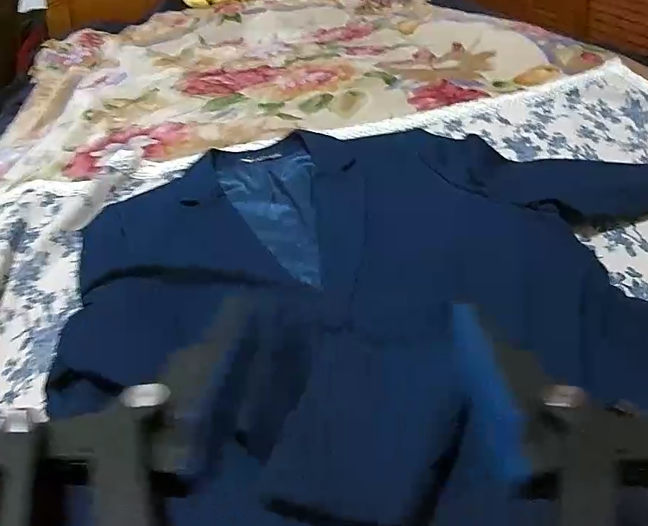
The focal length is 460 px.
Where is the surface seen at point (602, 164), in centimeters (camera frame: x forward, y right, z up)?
(43.5, 31.0, 10.2)

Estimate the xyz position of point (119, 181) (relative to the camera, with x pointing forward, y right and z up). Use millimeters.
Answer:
(528, -257, 94)

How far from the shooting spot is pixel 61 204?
50.6 cm

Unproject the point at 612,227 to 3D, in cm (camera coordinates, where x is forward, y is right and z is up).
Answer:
(38.2, 27.8, 2.6)

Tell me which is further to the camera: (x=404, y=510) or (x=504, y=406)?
(x=404, y=510)

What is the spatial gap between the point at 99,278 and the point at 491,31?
0.845 m

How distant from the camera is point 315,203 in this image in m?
0.464

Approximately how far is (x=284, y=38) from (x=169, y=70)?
0.335 m

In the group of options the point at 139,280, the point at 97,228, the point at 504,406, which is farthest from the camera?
the point at 97,228

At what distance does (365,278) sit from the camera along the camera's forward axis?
369 mm

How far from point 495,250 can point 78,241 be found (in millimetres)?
427

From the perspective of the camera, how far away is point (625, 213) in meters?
0.378

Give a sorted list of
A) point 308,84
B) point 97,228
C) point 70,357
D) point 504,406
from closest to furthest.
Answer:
point 504,406, point 70,357, point 97,228, point 308,84

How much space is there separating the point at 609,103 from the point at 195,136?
0.626 metres

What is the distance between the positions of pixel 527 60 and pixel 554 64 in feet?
0.186

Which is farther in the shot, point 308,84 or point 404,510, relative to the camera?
point 308,84

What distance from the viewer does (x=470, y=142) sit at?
492 millimetres

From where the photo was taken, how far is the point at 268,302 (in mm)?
347

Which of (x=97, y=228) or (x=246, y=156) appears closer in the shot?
(x=97, y=228)

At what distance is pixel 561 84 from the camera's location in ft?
2.037

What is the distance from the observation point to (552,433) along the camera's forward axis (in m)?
0.073

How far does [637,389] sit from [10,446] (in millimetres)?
307

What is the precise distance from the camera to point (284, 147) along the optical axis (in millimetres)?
557
